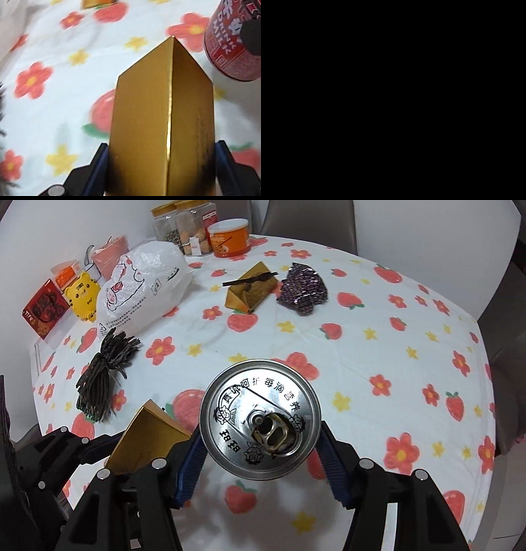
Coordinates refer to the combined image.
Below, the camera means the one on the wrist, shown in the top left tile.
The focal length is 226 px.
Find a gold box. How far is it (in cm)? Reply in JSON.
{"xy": [161, 165], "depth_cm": 6.8}
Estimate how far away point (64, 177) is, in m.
0.183
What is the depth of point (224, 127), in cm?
20.1
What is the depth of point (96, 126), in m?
0.209
